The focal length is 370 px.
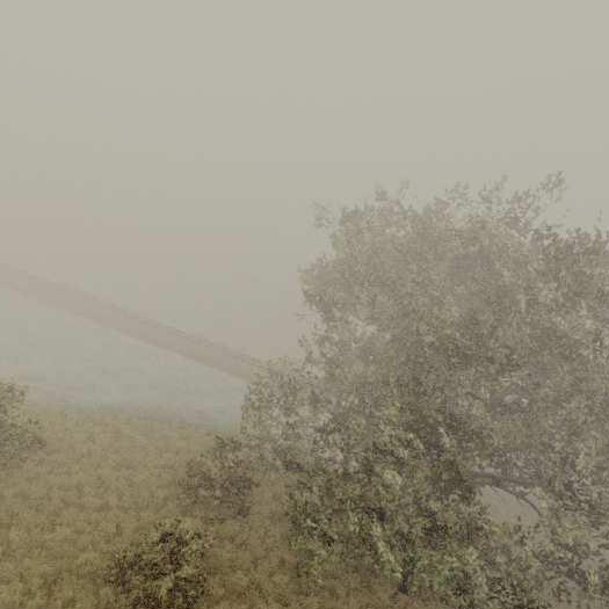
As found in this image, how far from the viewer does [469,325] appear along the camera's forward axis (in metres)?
11.7

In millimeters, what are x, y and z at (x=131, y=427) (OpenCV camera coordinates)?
(-8990, 6476, 18977)

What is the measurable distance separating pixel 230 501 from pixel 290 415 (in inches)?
169

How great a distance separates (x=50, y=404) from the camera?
19.0 meters

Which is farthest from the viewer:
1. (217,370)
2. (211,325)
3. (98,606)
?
(211,325)

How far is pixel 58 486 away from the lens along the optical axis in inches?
542

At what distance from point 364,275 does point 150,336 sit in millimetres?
27202

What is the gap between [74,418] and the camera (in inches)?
698

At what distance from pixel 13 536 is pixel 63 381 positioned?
12755mm

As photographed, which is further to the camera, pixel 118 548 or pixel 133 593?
pixel 118 548

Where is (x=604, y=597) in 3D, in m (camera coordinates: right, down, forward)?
(9.10, 8.92, 10.61)

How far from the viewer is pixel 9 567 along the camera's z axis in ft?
32.5

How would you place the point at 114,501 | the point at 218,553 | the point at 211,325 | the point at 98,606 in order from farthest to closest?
the point at 211,325
the point at 114,501
the point at 218,553
the point at 98,606

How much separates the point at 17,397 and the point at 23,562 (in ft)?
20.3

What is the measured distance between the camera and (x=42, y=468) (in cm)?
1364

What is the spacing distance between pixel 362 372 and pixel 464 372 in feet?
15.0

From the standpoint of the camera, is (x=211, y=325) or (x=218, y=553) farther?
(x=211, y=325)

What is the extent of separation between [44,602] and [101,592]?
1326mm

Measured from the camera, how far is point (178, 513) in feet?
46.0

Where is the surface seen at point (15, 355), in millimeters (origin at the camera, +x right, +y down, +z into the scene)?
(-17982, 3279, 23049)

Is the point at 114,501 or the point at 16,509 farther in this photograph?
the point at 114,501

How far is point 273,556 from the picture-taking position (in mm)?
13767

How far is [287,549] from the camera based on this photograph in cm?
1403
